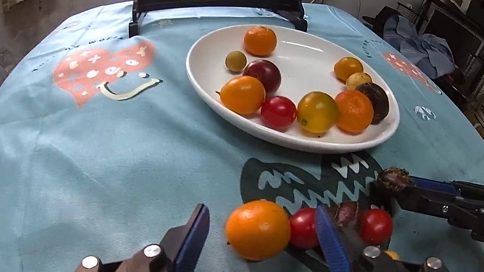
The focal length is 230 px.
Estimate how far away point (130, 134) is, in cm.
17.7
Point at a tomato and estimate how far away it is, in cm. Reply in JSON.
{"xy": [303, 228], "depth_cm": 13.4}
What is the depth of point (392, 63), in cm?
40.4
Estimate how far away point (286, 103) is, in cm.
19.1
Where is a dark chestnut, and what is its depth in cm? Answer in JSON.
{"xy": [347, 212], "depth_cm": 13.4}
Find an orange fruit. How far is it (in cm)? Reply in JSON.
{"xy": [257, 230], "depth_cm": 12.1}
